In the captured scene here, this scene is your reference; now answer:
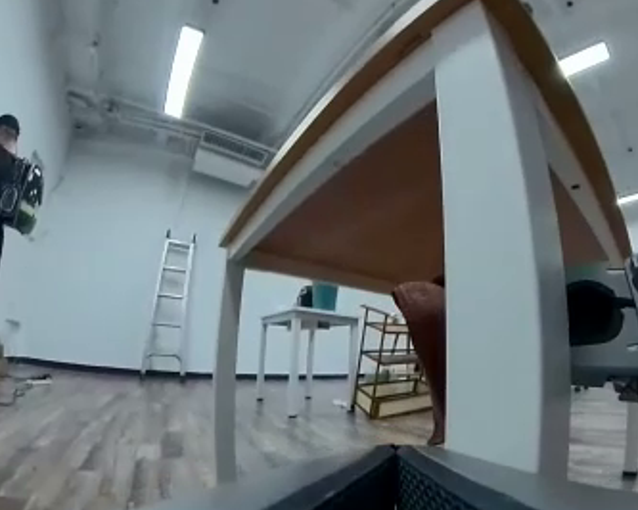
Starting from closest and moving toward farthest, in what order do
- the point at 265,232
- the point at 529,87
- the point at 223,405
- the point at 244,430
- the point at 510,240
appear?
the point at 510,240
the point at 529,87
the point at 265,232
the point at 223,405
the point at 244,430

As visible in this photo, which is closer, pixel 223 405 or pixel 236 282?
pixel 223 405

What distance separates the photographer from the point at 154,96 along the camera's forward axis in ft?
11.342

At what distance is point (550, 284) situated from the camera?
0.344ft

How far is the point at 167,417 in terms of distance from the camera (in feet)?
5.132

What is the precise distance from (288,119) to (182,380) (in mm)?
3595

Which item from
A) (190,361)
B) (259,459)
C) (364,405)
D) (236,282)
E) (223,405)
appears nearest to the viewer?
(223,405)

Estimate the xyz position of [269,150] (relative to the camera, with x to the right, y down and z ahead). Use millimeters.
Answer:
(-675, -1373, 3882)

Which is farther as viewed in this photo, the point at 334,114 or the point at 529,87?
the point at 334,114

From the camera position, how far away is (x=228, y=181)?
4443 millimetres

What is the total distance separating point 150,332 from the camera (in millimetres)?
3397

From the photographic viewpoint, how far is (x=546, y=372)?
0.088 meters

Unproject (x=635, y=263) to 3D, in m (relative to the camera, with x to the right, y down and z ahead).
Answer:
(0.222, -0.005, 0.132)

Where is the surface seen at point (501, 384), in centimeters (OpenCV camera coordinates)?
(7.8, 5.5, 10.0)

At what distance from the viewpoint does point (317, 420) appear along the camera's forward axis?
1677 mm

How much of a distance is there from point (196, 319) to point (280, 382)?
1.395 metres

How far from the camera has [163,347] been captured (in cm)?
348.7

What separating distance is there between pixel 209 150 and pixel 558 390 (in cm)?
429.8

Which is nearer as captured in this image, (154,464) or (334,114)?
(334,114)

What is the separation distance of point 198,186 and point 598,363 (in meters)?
4.727

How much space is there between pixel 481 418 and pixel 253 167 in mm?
4315

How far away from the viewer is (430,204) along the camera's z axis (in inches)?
17.91

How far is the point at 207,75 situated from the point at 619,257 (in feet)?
13.452
